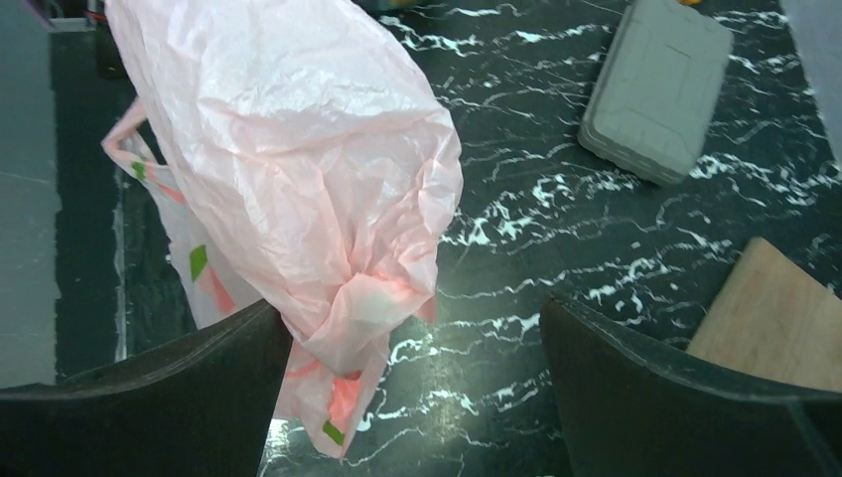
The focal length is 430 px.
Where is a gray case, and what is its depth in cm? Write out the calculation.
Pixel: (661, 75)
Endpoints: (603, 68), (713, 110)
Size in pixels = √((713 - 603)² + (110 - 68)²) = 118 px
True size ≈ 12.4 cm
Depth = focal length · true size / size in pixels = 430 · 12.4 / 118 = 45.2 cm
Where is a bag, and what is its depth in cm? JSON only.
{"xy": [305, 188], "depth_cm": 12.6}
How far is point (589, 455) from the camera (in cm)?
10.6
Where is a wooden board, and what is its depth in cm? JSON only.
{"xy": [770, 330], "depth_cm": 44.7}
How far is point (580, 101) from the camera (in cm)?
48.9
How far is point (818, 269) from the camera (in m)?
0.484
